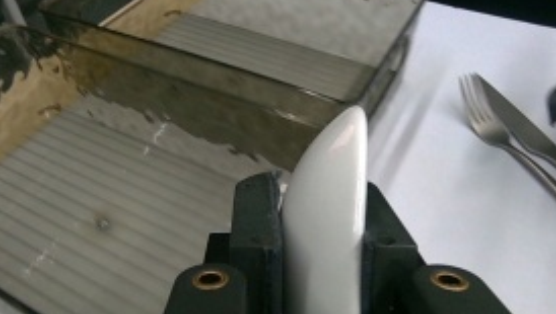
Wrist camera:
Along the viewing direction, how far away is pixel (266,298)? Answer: 7.7 centimetres
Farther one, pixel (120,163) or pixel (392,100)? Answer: pixel (392,100)
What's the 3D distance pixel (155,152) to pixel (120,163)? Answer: 2.6 centimetres
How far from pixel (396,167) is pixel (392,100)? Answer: 7.5 centimetres
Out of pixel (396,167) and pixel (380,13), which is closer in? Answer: pixel (396,167)
